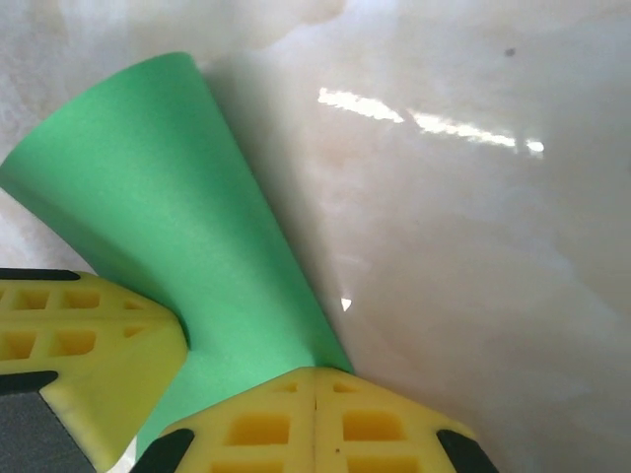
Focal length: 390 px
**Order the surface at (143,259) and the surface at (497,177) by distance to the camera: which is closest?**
The surface at (143,259) and the surface at (497,177) differ in depth, and the closer of them is the surface at (497,177).

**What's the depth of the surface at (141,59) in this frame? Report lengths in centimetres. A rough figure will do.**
From where the picture was taken, the surface at (141,59) is about 10 cm away.

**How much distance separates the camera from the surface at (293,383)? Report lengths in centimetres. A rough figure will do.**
Relative to the camera, the surface at (293,383) sits at a depth of 8 cm.

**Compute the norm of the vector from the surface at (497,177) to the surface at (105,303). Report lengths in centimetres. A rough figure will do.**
The distance from the surface at (497,177) to the surface at (105,303) is 10 cm.

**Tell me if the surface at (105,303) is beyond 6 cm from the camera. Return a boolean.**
True

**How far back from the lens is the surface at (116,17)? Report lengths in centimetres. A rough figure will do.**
The distance between the camera and the surface at (116,17) comes out to 10 cm.

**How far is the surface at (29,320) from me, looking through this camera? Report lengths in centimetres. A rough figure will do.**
The surface at (29,320) lies at roughly 10 cm from the camera.

